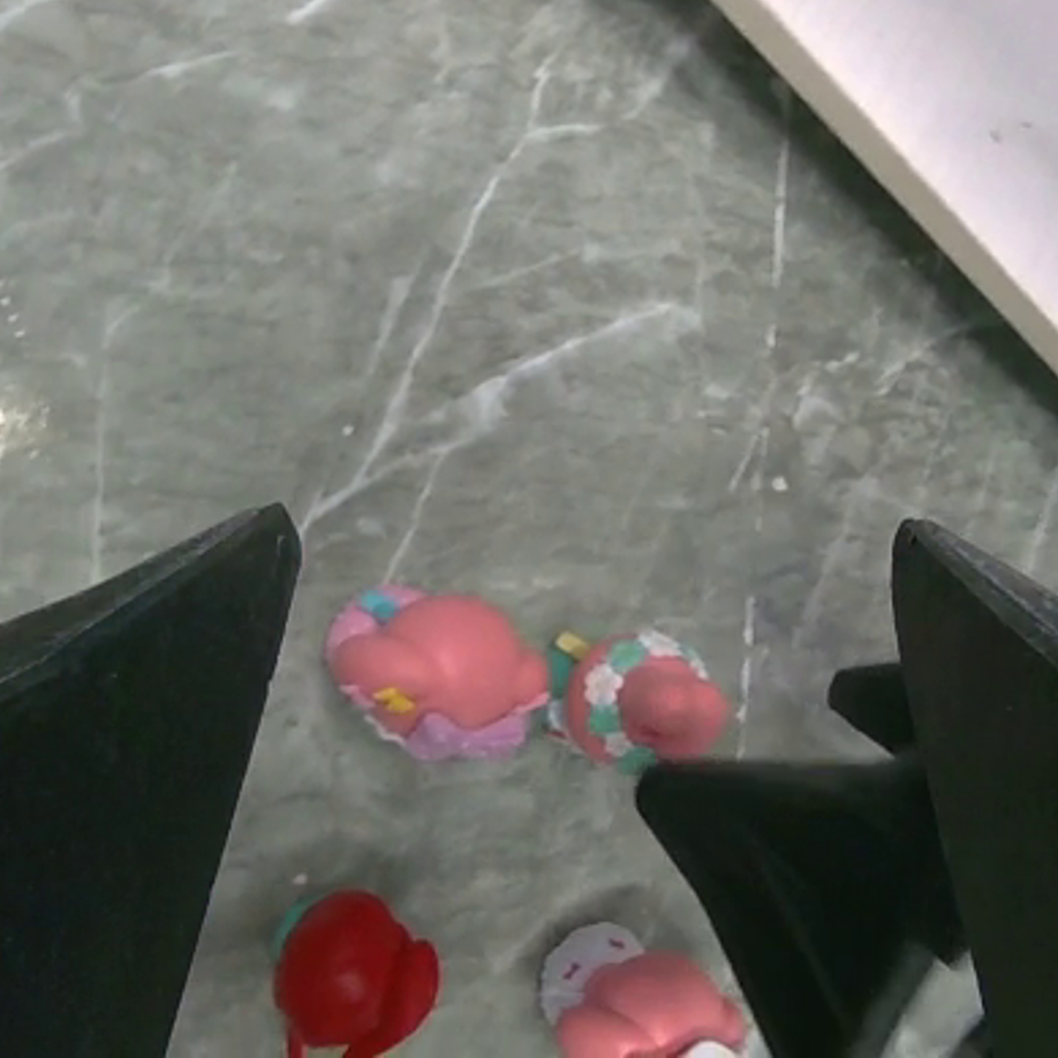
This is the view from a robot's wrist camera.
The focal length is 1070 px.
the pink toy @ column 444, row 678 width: 43 mm.
